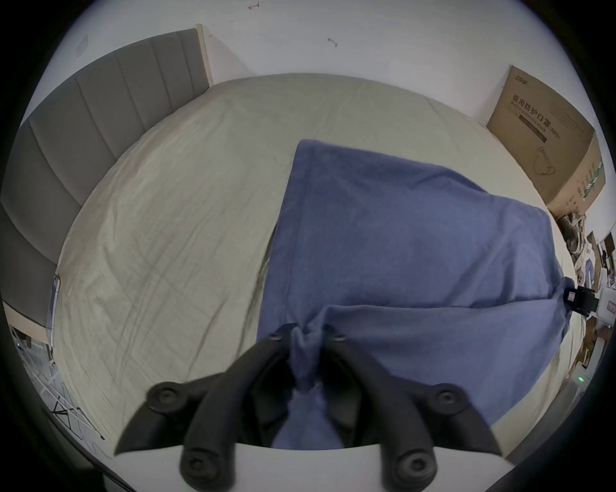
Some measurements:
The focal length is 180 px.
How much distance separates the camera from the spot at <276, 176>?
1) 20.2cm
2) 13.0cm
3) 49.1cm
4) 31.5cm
1)

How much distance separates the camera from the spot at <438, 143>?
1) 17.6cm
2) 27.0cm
2)

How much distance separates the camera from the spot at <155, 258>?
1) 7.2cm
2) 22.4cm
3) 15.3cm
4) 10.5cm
3)

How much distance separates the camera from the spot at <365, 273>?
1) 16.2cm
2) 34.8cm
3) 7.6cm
1)

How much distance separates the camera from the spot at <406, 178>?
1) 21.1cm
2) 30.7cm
1)

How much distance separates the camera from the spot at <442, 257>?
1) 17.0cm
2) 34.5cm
1)

